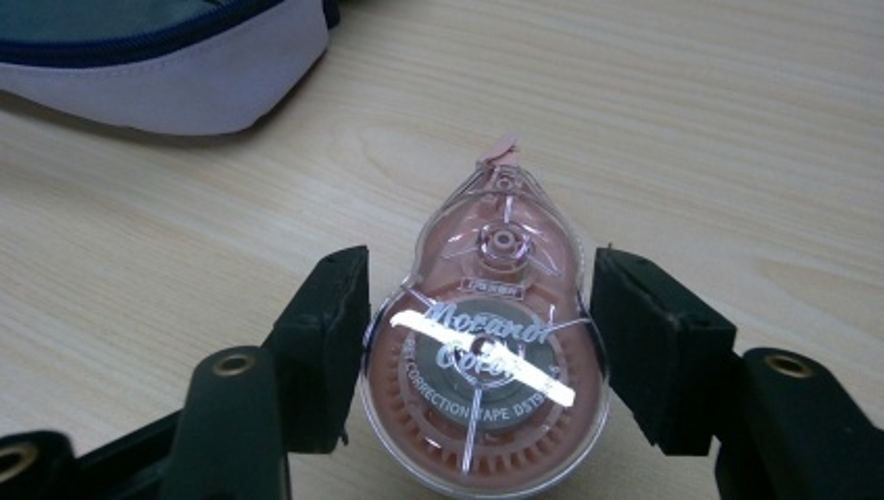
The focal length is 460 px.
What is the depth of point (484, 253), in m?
0.096
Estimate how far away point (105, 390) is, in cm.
13.5
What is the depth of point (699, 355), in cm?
6.9
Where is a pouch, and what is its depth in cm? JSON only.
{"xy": [167, 67], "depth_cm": 14.8}
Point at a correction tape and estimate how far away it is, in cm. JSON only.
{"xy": [486, 376], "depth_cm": 8.1}
